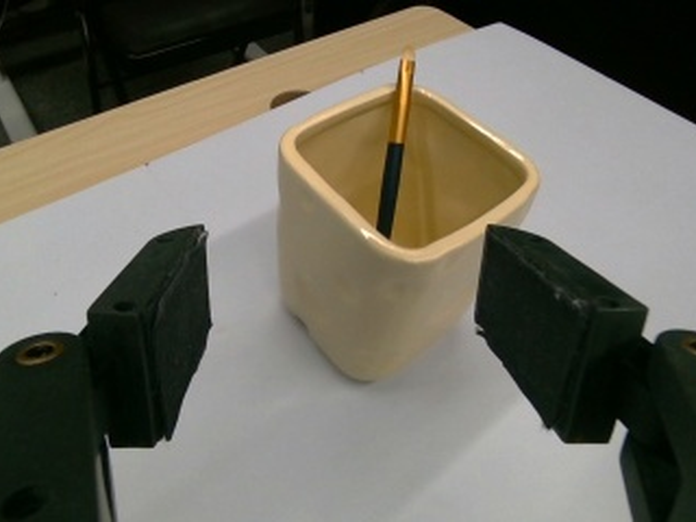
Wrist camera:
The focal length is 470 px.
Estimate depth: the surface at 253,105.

16.1in from the camera.

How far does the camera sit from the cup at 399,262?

I'd estimate 6.2in.

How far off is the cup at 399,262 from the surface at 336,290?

Just about 1.7in.

